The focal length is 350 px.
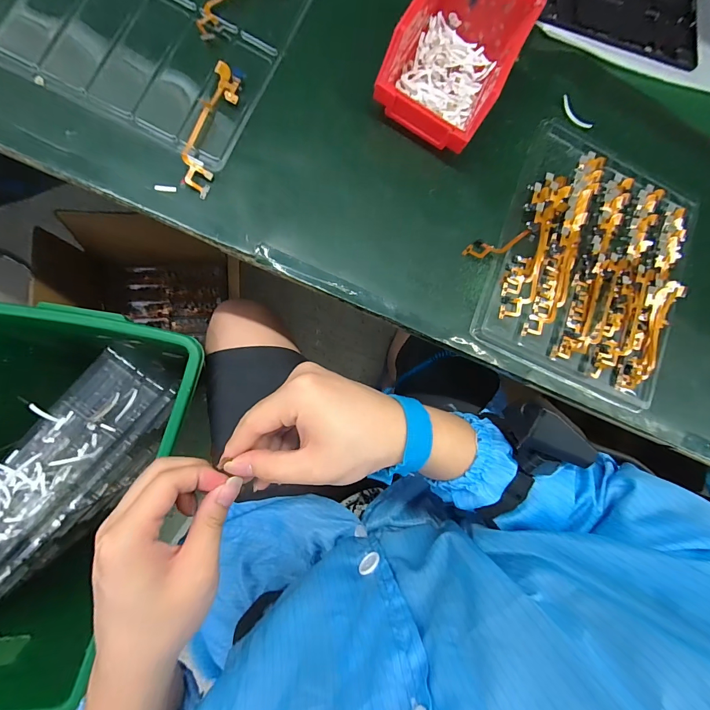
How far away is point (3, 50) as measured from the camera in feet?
1.022

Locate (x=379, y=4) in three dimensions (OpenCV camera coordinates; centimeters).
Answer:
(2.6, -37.4, 37.8)

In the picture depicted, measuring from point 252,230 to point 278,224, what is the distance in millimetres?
26

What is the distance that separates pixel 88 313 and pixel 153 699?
1.310ft

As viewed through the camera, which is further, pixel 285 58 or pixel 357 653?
pixel 285 58

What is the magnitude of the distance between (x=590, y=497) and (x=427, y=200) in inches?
12.25

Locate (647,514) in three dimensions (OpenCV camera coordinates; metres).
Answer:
(0.207, 0.113, 0.251)

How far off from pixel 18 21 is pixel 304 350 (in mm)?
837

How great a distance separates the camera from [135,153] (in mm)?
322

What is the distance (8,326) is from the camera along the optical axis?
49.9cm

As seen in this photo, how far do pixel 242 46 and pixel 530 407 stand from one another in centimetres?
42.8

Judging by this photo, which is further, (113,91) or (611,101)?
(611,101)

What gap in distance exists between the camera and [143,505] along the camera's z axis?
0.678 ft

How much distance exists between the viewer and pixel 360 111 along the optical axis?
0.366 m

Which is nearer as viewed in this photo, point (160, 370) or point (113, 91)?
point (113, 91)

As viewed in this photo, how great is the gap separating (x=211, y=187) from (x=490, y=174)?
294 mm

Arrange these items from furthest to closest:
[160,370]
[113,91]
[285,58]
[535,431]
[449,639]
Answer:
[160,370]
[285,58]
[113,91]
[535,431]
[449,639]

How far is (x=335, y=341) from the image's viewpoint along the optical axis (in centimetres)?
108.8

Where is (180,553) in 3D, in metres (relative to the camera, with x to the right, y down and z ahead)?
(-0.104, 0.118, 0.211)

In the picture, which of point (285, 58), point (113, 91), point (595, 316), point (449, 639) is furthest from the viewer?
point (595, 316)

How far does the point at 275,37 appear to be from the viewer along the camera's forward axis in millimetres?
359

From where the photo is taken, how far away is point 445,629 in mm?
206

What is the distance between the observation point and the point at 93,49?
32.8 cm
